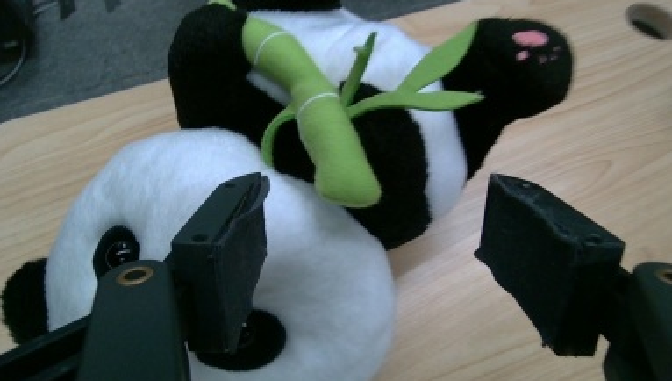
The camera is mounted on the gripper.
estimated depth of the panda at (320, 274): 12.4 cm
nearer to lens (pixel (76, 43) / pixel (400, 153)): Pixel (400, 153)
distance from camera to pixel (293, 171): 14.2 cm
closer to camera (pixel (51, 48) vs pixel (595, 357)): Pixel (595, 357)
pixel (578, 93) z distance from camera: 29.7 cm
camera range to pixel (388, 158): 14.3 cm
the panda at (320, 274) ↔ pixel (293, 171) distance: 4.0 cm
